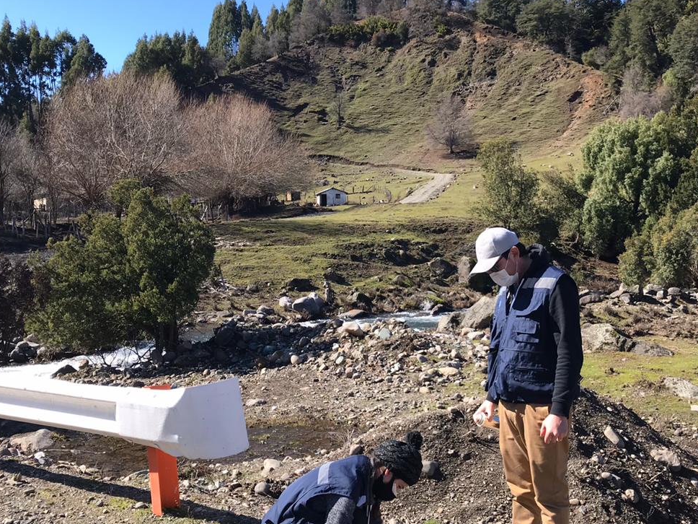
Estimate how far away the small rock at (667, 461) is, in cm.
718.0
